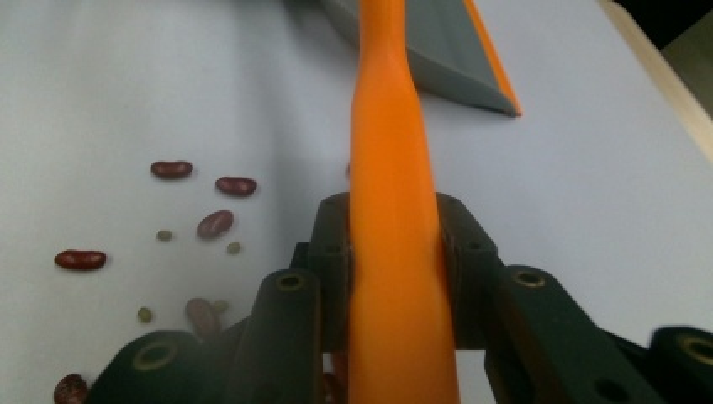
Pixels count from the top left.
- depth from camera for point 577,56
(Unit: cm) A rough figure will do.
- 31 centimetres
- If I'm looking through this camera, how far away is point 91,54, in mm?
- 175 millimetres
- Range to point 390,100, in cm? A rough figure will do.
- 9 centimetres
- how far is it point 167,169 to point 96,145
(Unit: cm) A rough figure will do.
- 3 centimetres
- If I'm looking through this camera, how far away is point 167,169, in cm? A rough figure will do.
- 15 centimetres
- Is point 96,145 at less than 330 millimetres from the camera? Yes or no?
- yes
